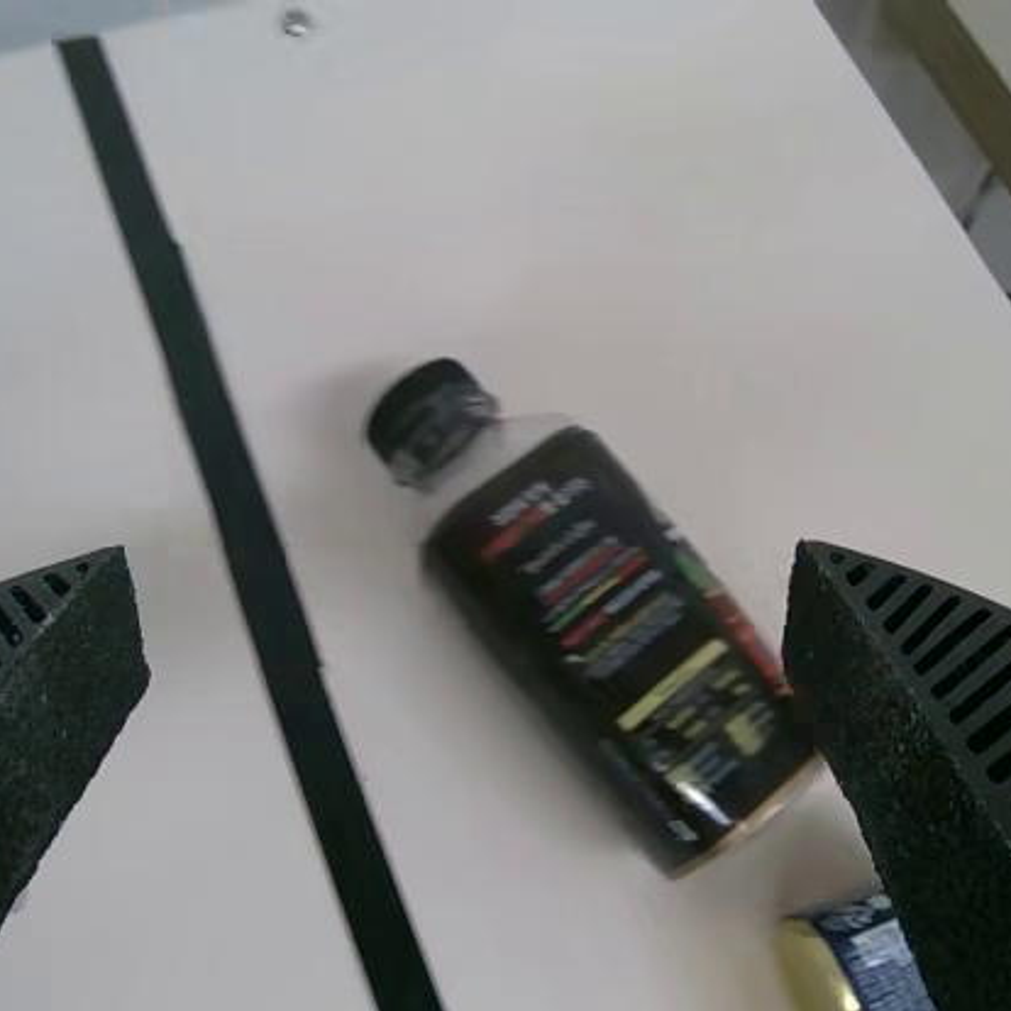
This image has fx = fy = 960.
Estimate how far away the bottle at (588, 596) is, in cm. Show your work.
True span ≈ 17.0 cm
Edges: (411, 371), (763, 818)
Span in pixels = sqrt((763 - 411)^2 + (818 - 371)^2) = 569 px
Distance = focal length * true span / span in pixels = 960 * 17.0 / 569 = 28.7 cm
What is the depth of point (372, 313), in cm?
36.3
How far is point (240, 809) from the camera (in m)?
0.299
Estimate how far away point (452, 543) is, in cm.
27.6
